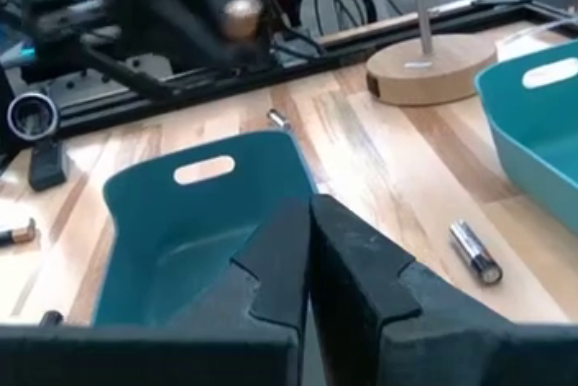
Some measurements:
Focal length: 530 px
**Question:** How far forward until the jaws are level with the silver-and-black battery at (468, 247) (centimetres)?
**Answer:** 19.1

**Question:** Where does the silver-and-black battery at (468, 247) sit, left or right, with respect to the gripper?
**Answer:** right

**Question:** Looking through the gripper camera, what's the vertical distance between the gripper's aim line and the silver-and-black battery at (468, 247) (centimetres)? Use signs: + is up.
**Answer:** -13.2

